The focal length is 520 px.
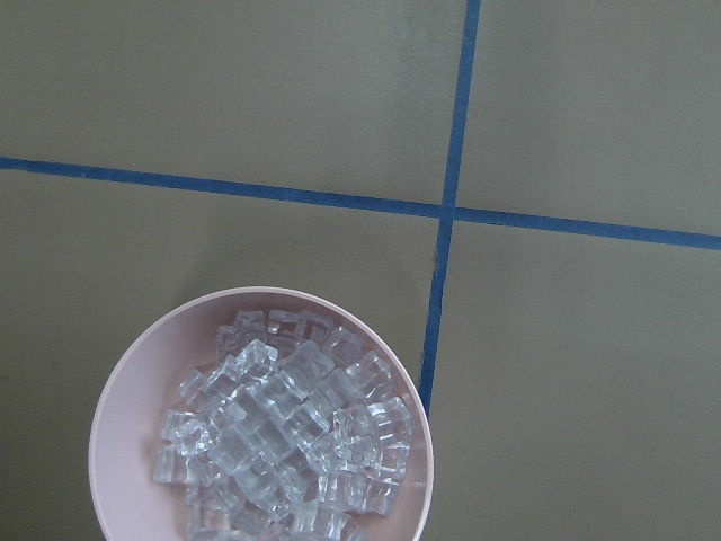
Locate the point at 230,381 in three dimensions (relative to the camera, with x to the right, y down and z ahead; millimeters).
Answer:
(-87, 75, 345)

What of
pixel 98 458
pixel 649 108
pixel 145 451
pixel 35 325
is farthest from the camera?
pixel 35 325

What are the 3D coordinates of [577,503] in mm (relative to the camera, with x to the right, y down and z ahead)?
(157, 170, 378)

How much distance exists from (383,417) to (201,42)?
1.054 ft

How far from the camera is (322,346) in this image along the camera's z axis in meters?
0.341

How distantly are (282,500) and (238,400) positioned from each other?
0.229 feet

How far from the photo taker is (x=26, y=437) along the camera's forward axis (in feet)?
1.346

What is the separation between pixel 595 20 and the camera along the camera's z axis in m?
0.393

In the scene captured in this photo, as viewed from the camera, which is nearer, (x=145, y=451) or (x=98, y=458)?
(x=98, y=458)

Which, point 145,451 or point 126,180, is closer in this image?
point 145,451

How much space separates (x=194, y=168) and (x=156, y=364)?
0.521ft

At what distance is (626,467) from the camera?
0.377 meters

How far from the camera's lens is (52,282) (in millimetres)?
415

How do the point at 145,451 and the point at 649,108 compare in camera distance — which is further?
the point at 649,108

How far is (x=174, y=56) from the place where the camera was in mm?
417

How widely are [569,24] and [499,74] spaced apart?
65 millimetres

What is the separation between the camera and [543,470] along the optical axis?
0.381 m

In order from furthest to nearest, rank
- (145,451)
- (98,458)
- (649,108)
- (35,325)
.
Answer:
(35,325), (649,108), (145,451), (98,458)

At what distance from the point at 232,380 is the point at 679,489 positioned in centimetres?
32.7

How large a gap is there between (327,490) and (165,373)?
0.438 feet

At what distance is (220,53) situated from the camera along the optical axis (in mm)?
414

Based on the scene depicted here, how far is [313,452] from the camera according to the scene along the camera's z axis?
1.098 ft

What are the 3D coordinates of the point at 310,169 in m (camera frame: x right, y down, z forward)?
(-0.040, -0.077, 0.404)
